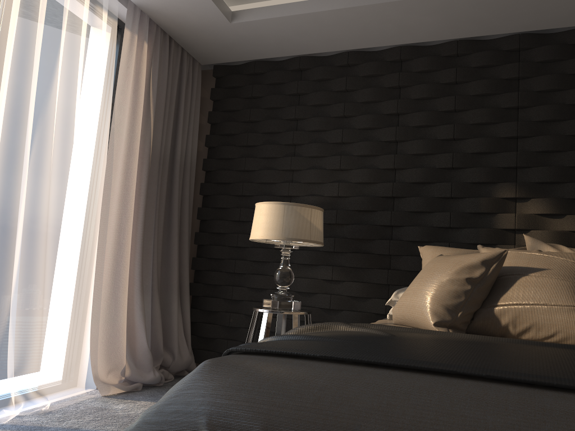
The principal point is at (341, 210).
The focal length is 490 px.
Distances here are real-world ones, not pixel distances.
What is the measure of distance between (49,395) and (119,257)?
2.82ft

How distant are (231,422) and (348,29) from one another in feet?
9.24

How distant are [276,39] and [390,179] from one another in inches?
51.8

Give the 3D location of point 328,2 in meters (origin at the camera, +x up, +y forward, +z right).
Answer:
(1.33, 3.16, -0.09)

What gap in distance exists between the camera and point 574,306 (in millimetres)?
1949

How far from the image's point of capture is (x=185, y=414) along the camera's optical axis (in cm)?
124

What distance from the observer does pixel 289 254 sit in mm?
3071

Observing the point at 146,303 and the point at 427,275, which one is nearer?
the point at 427,275

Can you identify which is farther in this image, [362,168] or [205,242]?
[205,242]

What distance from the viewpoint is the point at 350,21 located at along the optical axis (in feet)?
10.7

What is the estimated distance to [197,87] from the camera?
13.5 feet

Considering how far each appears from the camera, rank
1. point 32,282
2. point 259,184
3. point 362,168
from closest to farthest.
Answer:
point 32,282 → point 362,168 → point 259,184

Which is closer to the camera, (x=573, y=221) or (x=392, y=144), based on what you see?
(x=573, y=221)

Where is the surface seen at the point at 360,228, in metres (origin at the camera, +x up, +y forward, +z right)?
(-0.13, 3.43, 0.13)

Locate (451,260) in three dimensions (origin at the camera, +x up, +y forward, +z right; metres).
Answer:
(-0.22, 2.22, 0.49)

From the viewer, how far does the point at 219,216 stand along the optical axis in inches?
154

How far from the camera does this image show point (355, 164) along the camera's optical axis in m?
3.54

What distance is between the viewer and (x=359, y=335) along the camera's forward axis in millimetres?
1719

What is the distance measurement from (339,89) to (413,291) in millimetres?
1941

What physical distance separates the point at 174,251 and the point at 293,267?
2.91 feet

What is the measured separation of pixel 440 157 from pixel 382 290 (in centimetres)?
98

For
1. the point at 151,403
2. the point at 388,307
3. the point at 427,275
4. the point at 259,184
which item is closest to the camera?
the point at 427,275

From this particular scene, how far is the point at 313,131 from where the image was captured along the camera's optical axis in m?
3.71
